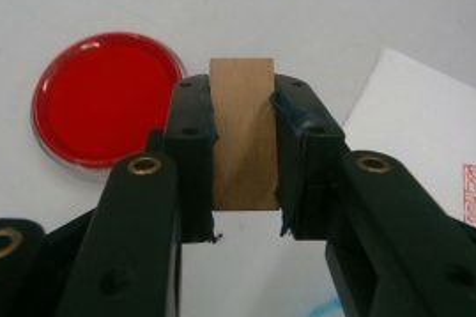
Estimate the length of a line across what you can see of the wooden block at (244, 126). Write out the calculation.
True size ≈ 3.9 cm
Edge pixels: (243, 58), (246, 209)
Size in pixels = √((246 - 243)² + (209 - 58)²) = 151 px
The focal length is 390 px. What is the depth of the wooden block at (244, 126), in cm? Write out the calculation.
Distance from the camera = focal length × true size / size in pixels = 390 × 3.9 / 151 = 10.1 cm
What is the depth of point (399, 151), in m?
0.19
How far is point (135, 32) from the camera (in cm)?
22.2
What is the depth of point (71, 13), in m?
0.23
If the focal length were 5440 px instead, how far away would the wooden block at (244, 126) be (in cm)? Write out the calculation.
Distance from the camera = focal length × true size / size in pixels = 5440 × 3.9 / 151 = 140.5 cm
